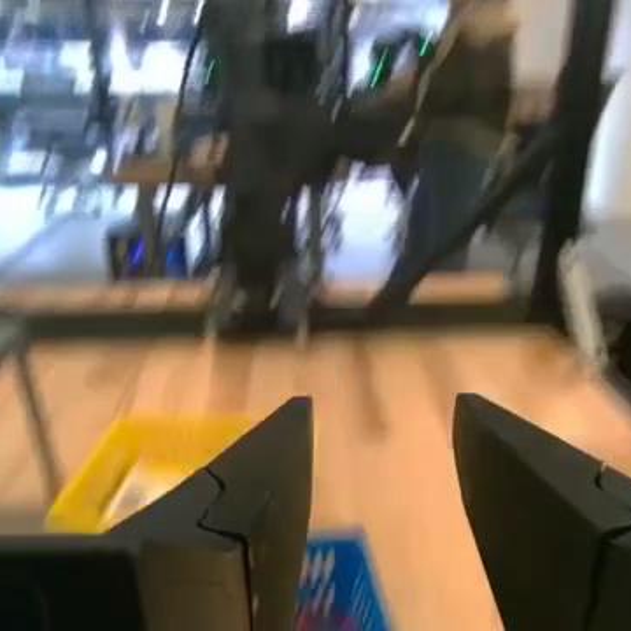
Operator: Answer right or left: where is the yellow basket @ (172, 444) relative to the blue basket @ (340, 596) in the photo?
Robot: left
Operator: Toward the blue basket @ (340, 596), does the yellow basket @ (172, 444) need to move up or down in the image?
Robot: down
Operator: moving the gripper 100 mm forward: do the fingertips end up past the yellow basket @ (172, 444)?
Robot: nope
